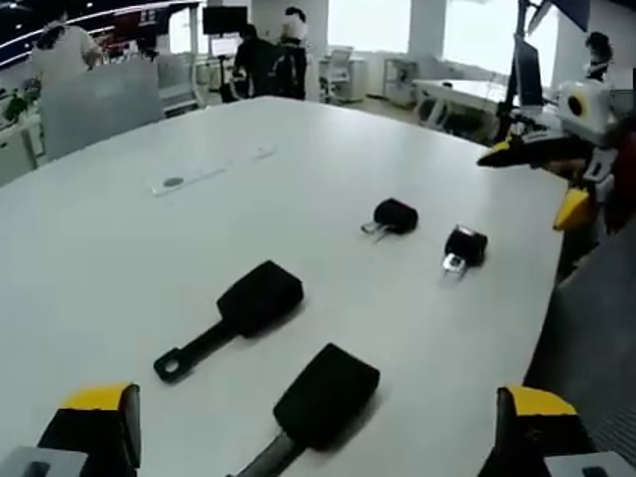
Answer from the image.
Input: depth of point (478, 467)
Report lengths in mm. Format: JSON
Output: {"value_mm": 173}
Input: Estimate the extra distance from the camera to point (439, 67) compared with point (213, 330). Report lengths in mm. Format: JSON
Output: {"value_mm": 3903}
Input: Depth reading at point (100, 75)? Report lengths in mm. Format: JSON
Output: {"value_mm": 813}
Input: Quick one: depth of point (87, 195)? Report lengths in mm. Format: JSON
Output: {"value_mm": 515}
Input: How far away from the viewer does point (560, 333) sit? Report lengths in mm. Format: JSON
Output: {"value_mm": 261}
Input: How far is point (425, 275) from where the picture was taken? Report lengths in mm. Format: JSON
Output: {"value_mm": 348}
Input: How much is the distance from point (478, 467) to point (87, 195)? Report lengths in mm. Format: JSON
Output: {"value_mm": 717}
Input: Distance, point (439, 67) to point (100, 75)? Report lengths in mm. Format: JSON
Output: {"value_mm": 4721}
